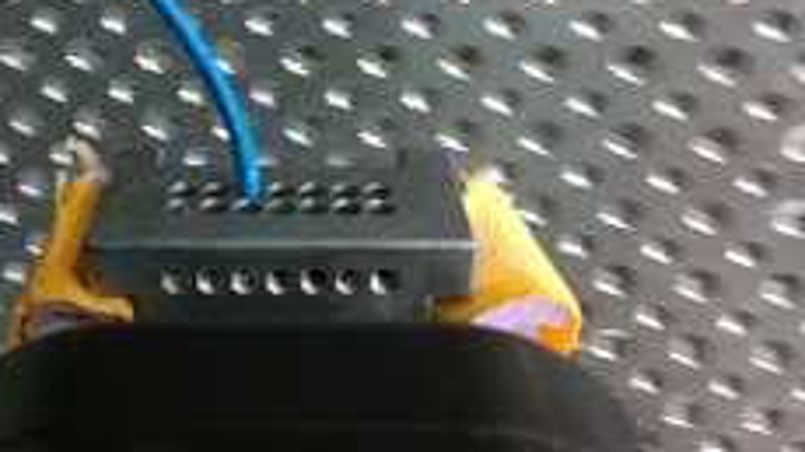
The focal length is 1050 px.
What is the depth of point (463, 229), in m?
0.113
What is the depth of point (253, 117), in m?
0.280
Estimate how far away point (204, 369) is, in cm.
8.0
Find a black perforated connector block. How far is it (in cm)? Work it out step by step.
Pixel: (337, 250)
Edges: (89, 236), (470, 236)
Apparent size = 470 - 89 = 381 px
Actual size ≈ 4.0 cm
Distance from the camera = focal length × actual size / apparent size = 1050 × 4.0 / 381 = 11.0 cm
